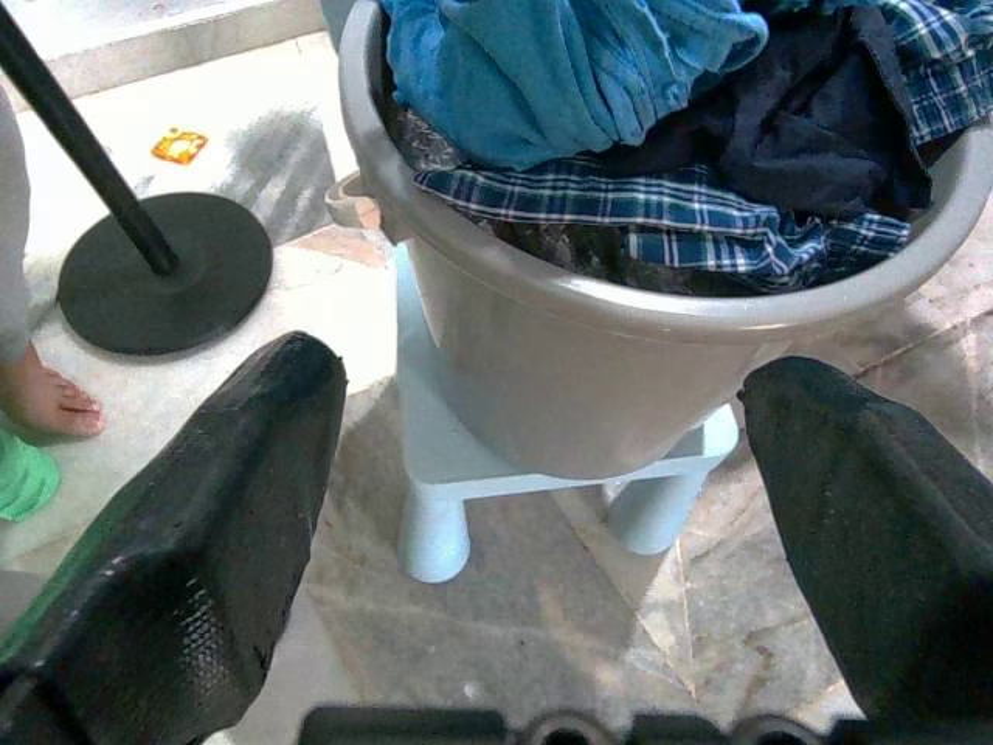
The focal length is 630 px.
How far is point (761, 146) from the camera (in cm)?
25.7
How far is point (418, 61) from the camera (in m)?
0.253
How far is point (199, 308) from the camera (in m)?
0.897
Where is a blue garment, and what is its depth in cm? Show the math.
Location: (529, 84)
Edges: (396, 84), (708, 84)
Size in the image = 708 − 396 = 312 px
Actual size ≈ 12.6 cm
Distance from the camera = focal length × actual size / size in the image = 630 × 12.6 / 312 = 25.4 cm
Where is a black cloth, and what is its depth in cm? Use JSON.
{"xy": [804, 131], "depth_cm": 26.5}
